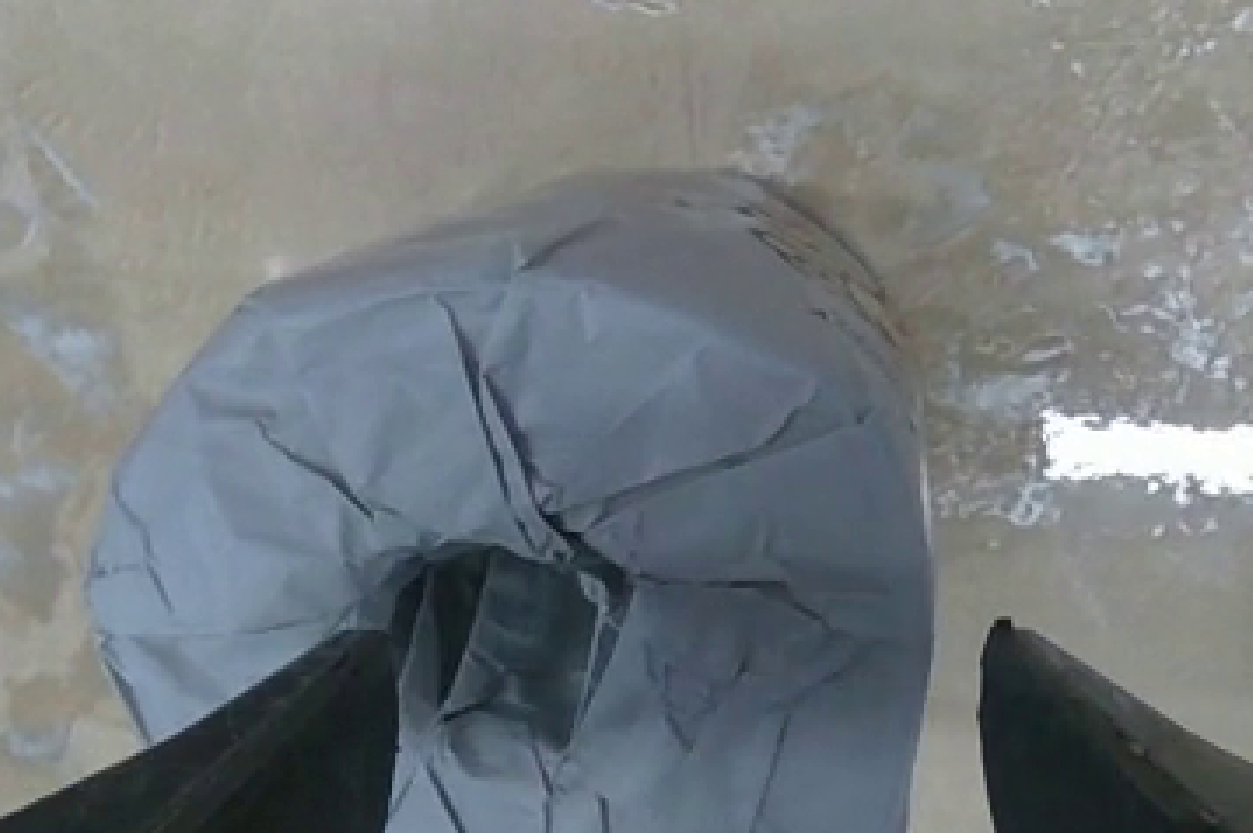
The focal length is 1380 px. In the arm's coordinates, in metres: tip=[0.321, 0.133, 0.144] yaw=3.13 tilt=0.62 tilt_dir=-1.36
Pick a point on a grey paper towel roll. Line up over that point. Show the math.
Grey paper towel roll: at (579, 442)
Spot straight below the gripper: (710, 585)
Offset right in the image ≈ -0.016 m
Offset up in the image ≈ 0.017 m
Image right, in the arm's axes = (cos(yaw), sin(yaw)) = (cos(3.13), sin(3.13)) = (-1.000, 0.012)
Image up, in the arm's axes = (-sin(yaw), cos(yaw)) = (-0.012, -1.000)
Move = offset right × image right + offset up × image up = -0.016 × (-1.000, 0.012) + 0.017 × (-0.012, -1.000) = (0.016, -0.017) m
Goal = tip + move = (0.321, 0.133) + (0.016, -0.017) = (0.337, 0.116) m
Distance to move = √(0.016² + (-0.017)²) = 0.023 m
Lined up before moving (within 0.02 m)? 0.023 ≥ 0.02, so no
